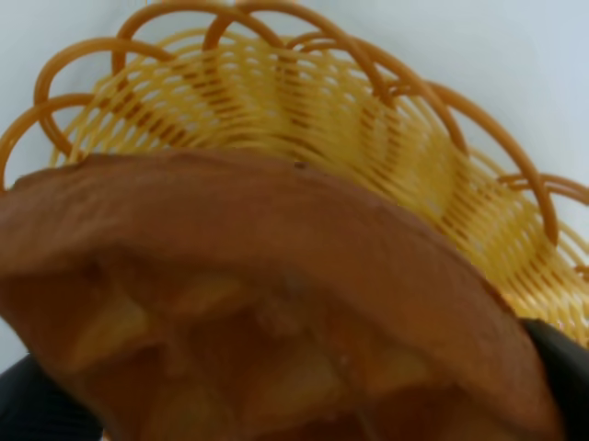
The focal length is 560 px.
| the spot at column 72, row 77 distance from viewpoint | 0.175m |
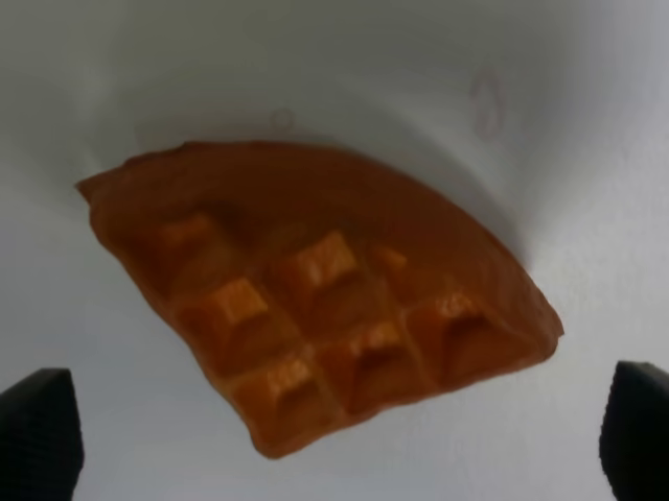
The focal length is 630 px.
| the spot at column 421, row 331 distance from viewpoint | 0.129m |
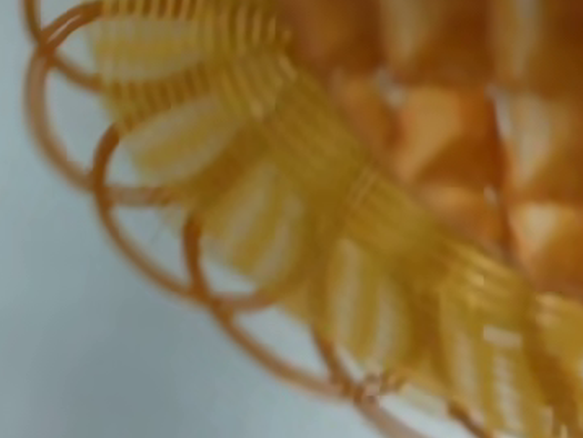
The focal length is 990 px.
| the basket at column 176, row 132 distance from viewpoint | 0.235m |
